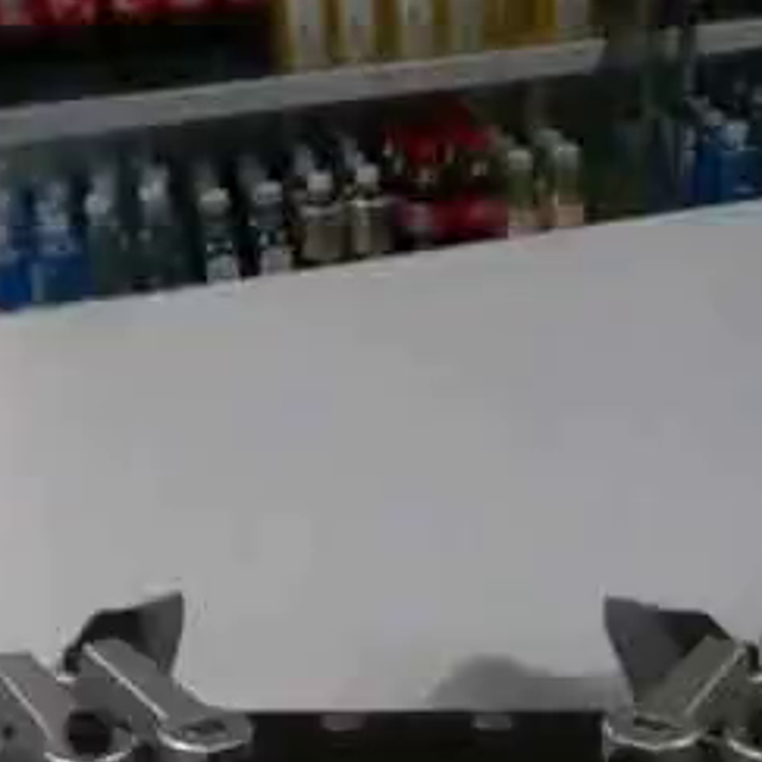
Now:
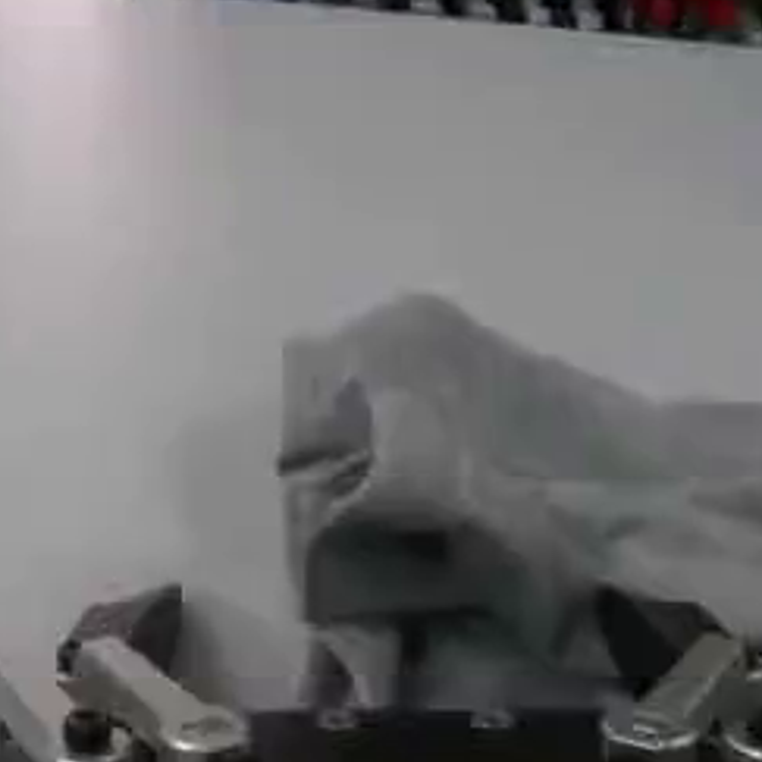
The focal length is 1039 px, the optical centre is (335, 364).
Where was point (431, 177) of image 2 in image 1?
[376, 463]
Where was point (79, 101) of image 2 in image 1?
[11, 472]
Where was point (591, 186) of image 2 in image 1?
[514, 428]
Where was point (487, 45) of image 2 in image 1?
[351, 290]
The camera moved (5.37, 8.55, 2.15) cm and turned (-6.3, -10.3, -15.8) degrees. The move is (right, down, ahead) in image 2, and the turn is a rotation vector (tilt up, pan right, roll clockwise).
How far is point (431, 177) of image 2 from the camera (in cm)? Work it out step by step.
Match in image 1: (376, 463)
Lens distortion: small
With the camera's turn undone = (376, 463) rotated by (6.3, 10.3, 15.8) degrees = (550, 384)
Shift in y = 384 - 177 = 207 px
Pixels from centre = 384 - 364 = 20 px
Depth = (focal length · move down - pixels from centre · move ahead) / shift = (1039 · 8.55 - 20 · 2.15) / 207 = (8883.45 - 43) / 207 = 8840.45 / 207 = 42.7 cm
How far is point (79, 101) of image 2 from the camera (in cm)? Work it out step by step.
Match in image 1: (11, 472)
Lens distortion: small
With the camera's turn undone = (11, 472) rotated by (6.3, 10.3, 15.8) degrees = (204, 293)
Shift in y = 293 - 101 = 192 px
Pixels from centre = 293 - 364 = -71 px
Depth = (focal length · move down - pixels from centre · move ahead) / shift = (1039 · 8.55 - (-71) · 2.15) / 192 = (8883.45 - (-152.65)) / 192 = 9036.1 / 192 = 47.1 cm
